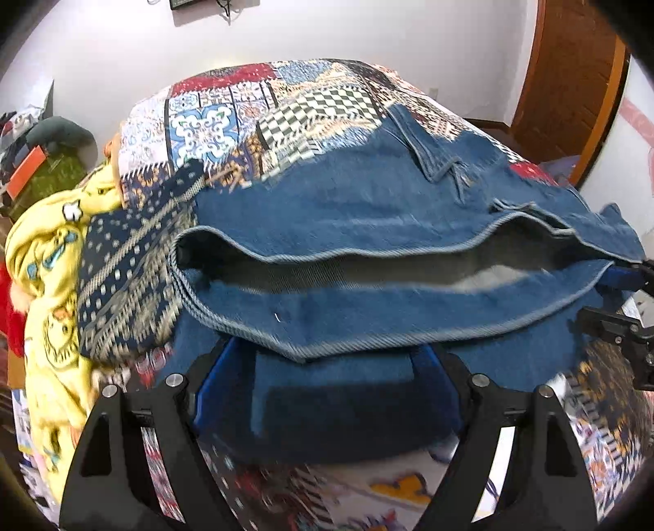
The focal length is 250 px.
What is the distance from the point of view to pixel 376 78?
0.454 metres

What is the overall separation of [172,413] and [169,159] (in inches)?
16.87

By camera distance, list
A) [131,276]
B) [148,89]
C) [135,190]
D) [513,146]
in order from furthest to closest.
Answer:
[513,146], [148,89], [135,190], [131,276]

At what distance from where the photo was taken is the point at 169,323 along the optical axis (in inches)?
6.64

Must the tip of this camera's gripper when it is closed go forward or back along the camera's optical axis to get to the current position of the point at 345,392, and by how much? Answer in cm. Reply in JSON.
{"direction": "back", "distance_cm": 2.6}

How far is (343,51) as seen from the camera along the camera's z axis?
3.158 feet

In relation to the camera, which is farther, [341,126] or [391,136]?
[341,126]

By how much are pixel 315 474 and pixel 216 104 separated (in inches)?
21.30

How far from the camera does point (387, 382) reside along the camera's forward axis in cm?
10.6

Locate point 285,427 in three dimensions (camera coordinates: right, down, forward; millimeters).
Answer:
(-19, 77, 99)

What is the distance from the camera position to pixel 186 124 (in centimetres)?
35.0

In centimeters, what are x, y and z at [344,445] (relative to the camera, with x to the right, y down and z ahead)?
(0.8, 8.6, 9.6)

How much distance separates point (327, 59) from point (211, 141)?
406mm

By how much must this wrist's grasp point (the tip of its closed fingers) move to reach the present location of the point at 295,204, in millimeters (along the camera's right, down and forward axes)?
(-25, -83, 68)

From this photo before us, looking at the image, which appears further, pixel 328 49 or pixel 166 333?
pixel 328 49

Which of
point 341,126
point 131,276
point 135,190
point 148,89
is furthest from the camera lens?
point 148,89

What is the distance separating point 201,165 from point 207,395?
36.8 cm

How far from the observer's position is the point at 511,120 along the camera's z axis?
140.0 centimetres

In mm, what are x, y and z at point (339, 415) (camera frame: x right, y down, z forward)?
(6, 70, 101)

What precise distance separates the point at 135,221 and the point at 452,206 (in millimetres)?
375

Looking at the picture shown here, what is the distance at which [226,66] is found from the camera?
34.22 inches

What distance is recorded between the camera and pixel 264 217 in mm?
184

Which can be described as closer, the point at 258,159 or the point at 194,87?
the point at 258,159

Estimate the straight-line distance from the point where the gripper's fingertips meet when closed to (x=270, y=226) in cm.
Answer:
8.7

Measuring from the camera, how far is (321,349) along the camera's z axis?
106 mm

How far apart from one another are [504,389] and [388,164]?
212mm

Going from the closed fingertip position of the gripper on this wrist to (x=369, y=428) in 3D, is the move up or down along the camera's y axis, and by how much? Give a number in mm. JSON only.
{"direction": "down", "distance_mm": 43}
